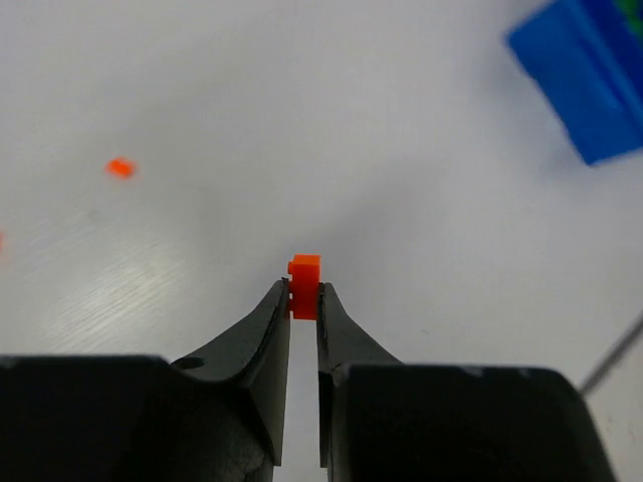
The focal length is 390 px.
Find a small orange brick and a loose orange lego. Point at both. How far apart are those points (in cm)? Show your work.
Small orange brick: at (303, 276), depth ≈ 14.3 cm
Loose orange lego: at (119, 167), depth ≈ 33.8 cm
Difference in the image plane ≈ 18.5 cm
Depth difference = 33.8 − 14.3 = 19.5 cm
Total distance = √(difference in the image plane² + depth difference²) = √(18.5² + 19.5²) = 26.9 cm
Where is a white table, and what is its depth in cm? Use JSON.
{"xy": [432, 201], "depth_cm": 41.6}
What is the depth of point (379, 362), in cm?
7.6
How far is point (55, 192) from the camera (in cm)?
32.2
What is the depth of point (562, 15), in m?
0.40
